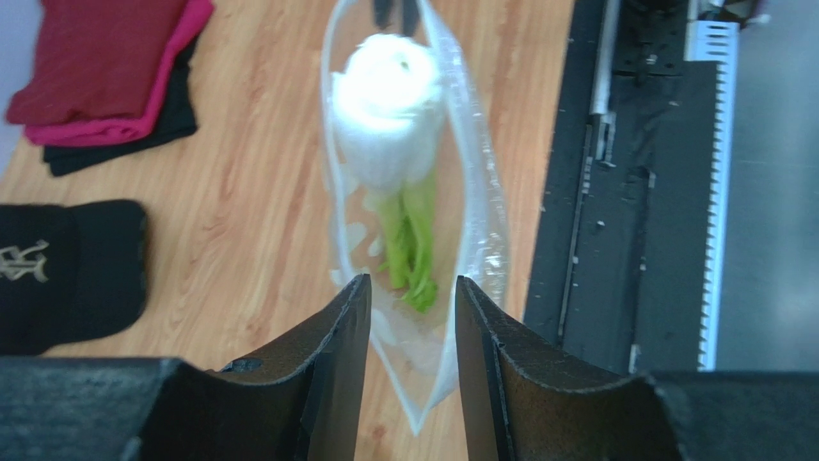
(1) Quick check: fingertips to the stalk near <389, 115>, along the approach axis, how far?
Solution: 6.2 centimetres.
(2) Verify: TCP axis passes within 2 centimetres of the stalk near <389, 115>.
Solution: No.
